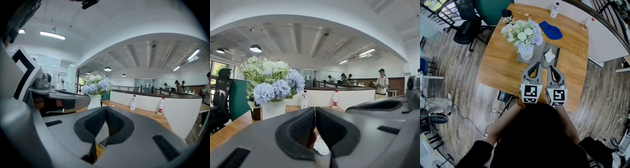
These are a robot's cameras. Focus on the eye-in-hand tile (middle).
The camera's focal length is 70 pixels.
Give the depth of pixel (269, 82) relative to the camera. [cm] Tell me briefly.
The estimated depth of pixel (269, 82) from the camera is 13.5 cm.

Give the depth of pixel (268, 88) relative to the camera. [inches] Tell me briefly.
In camera coordinates, pixel (268, 88) has a depth of 4.6 in.

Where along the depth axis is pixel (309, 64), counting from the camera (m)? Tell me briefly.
Looking through the camera, pixel (309, 64) is about 5.241 m away.

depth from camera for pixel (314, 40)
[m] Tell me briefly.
Pixel (314, 40) sits 3.557 m from the camera.

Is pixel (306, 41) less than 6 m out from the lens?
yes

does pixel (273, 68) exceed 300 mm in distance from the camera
no

